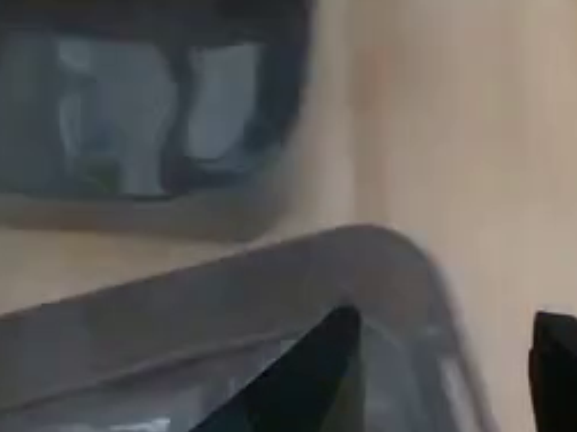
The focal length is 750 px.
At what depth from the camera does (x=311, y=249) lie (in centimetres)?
27.3

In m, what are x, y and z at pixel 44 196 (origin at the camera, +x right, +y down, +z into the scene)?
(-0.084, -0.007, 0.275)

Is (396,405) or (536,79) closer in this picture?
(396,405)

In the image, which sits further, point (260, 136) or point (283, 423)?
point (260, 136)

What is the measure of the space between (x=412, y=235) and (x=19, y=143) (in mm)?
155

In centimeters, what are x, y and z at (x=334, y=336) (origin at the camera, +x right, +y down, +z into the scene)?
(0.6, 1.5, 9.3)

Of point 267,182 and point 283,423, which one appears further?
point 267,182

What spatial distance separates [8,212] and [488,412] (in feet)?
0.611

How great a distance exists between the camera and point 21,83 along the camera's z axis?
0.311 m

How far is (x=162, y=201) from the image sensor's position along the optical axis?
27.5 cm

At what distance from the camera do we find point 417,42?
30.7 cm

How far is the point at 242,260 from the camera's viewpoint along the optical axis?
27.2 centimetres

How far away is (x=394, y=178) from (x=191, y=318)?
92 millimetres

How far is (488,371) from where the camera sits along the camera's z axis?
0.261 meters

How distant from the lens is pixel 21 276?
283 mm

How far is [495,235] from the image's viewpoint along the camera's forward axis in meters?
0.277

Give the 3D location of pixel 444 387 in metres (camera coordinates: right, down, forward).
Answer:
(0.056, 0.061, 0.261)

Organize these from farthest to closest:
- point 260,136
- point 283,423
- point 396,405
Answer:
1. point 260,136
2. point 396,405
3. point 283,423

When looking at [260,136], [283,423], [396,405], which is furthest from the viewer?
[260,136]

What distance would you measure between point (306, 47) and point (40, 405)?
16.7 centimetres

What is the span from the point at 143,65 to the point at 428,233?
0.133 meters

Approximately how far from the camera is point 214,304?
271 millimetres

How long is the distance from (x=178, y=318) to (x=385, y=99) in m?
0.117
